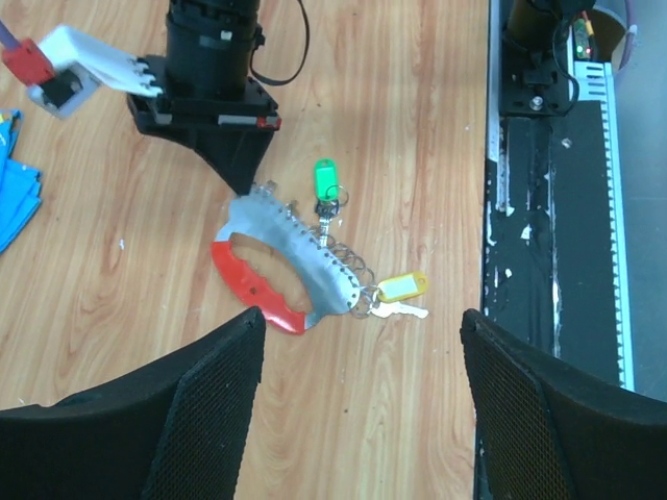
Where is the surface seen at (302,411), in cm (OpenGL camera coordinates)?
(-2.6, -14.2, -39.4)

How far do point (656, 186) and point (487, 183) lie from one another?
6.44 inches

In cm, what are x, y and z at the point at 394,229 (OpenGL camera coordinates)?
(6.0, 2.0, -43.5)

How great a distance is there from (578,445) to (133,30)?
615 mm

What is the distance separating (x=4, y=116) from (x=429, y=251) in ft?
1.562

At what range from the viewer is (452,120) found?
463 mm

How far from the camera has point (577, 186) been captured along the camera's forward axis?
425 millimetres

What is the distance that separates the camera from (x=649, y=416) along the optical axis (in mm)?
57

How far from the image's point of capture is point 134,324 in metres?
0.433

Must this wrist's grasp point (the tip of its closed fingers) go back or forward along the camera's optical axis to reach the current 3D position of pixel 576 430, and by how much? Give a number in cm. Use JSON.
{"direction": "back", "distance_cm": 8.5}

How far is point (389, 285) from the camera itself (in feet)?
1.366

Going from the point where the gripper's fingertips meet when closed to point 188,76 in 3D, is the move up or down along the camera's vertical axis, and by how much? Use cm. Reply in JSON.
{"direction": "up", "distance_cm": 13.8}

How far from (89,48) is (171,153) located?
0.198m

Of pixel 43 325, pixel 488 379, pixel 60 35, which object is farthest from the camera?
pixel 43 325

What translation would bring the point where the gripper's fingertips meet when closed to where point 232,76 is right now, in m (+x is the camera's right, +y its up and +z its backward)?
(-0.078, 0.141, -0.169)

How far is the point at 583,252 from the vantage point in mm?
407

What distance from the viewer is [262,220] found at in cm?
44.5

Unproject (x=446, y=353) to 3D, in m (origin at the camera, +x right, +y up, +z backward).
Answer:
(0.101, -0.093, -0.396)

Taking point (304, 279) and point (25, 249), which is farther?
point (25, 249)

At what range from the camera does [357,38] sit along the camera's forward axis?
505mm

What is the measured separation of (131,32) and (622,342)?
24.20 inches

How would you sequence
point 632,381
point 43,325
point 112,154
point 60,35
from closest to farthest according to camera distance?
point 60,35
point 632,381
point 43,325
point 112,154

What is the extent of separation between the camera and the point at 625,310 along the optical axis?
387 millimetres

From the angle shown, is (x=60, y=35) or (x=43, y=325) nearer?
(x=60, y=35)

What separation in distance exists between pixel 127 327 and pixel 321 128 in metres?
0.273

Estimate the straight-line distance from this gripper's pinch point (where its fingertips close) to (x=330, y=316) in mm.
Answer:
271

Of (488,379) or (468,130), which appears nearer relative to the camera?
(488,379)
